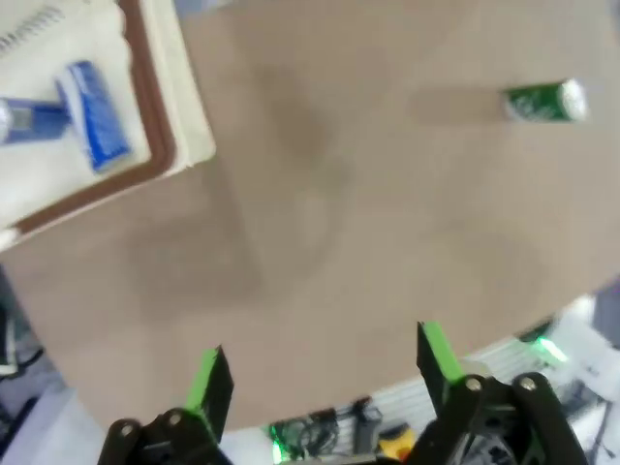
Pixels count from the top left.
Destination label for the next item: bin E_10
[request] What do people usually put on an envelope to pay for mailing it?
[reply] A postage stamp
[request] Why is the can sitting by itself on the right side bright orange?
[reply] It's actually green, not orange.
[request] Which one is more distant from the lens: the surface at 440,435 or the blue can near 96,116?
[reply] the blue can near 96,116
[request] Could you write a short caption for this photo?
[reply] A gripper looks down on a few small cans on a brown tabletop.
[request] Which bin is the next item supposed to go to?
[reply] Bin E_10
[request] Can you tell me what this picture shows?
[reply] A robot gripper with green-tipped black fingers hovers over a brown surface with a green can on one side and two blue cans on a cream and brown tray-like object on the other.
